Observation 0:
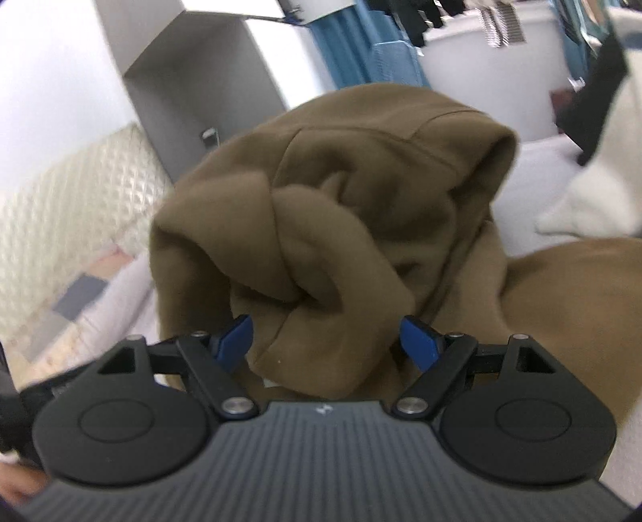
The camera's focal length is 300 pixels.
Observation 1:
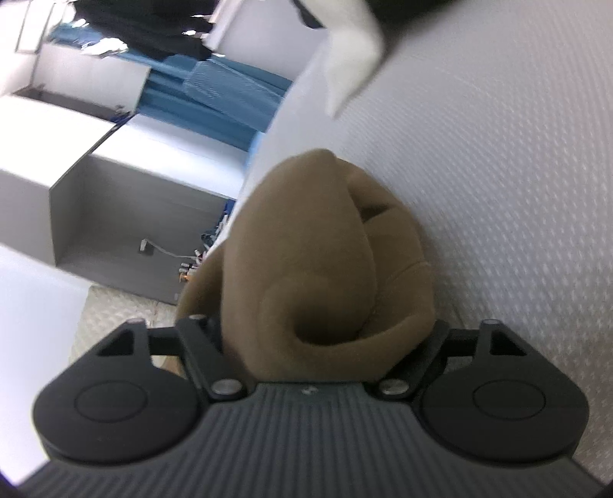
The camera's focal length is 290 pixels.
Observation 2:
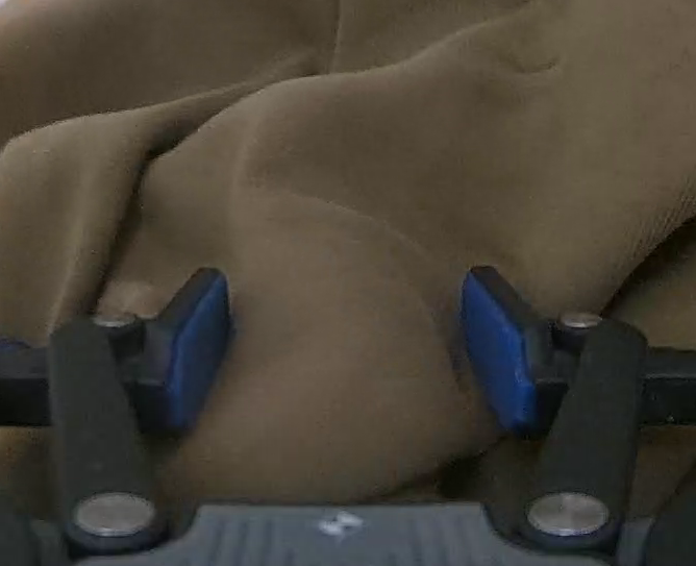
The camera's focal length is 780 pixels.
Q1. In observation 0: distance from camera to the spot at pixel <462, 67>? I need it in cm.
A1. I'd estimate 154.2 cm.

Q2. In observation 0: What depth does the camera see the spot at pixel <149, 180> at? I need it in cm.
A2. I'd say 109.3 cm.

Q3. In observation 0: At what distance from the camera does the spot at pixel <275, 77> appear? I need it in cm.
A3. About 128.6 cm from the camera.

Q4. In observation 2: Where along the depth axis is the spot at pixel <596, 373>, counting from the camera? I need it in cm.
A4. That's 8.6 cm.

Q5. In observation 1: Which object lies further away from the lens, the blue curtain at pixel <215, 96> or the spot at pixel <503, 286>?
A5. The blue curtain at pixel <215, 96> is farther.

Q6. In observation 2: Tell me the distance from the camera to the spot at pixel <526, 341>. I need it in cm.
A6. About 10.1 cm from the camera.

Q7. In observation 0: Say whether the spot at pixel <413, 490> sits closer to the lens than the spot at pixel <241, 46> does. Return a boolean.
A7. True

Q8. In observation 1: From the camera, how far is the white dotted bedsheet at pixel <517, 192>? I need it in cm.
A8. It's 10.8 cm away.

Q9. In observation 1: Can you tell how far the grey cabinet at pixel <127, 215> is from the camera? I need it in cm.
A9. 138.9 cm from the camera.

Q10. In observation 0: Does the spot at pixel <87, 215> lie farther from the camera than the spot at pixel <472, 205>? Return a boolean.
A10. True

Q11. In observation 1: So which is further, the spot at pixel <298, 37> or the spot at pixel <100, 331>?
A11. The more distant is the spot at pixel <298, 37>.

